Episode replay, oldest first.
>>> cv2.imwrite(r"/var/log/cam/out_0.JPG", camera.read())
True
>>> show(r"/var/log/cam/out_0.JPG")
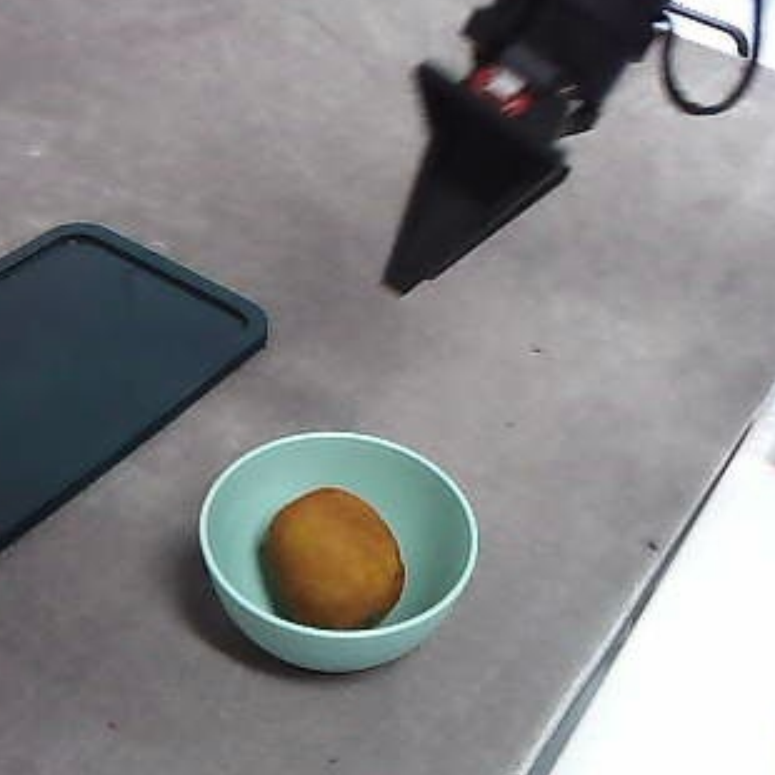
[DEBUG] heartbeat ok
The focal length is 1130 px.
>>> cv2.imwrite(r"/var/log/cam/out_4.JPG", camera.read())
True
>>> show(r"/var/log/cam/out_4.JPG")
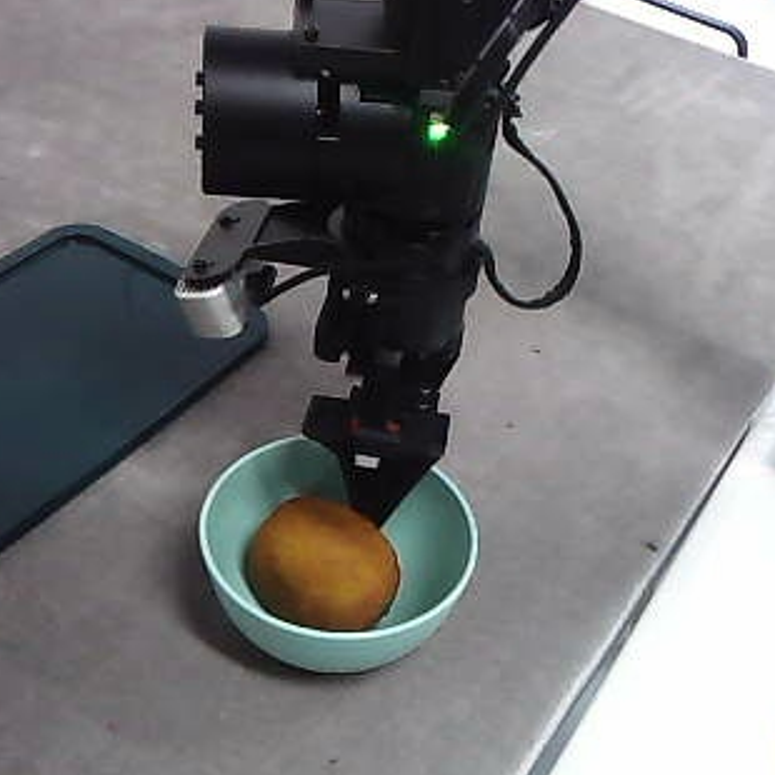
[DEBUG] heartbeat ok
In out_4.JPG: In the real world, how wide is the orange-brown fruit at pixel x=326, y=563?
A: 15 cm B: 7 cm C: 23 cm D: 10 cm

B

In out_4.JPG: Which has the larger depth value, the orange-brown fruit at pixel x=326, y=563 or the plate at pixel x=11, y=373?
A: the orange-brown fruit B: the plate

B

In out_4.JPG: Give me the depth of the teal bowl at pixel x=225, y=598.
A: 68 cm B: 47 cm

B

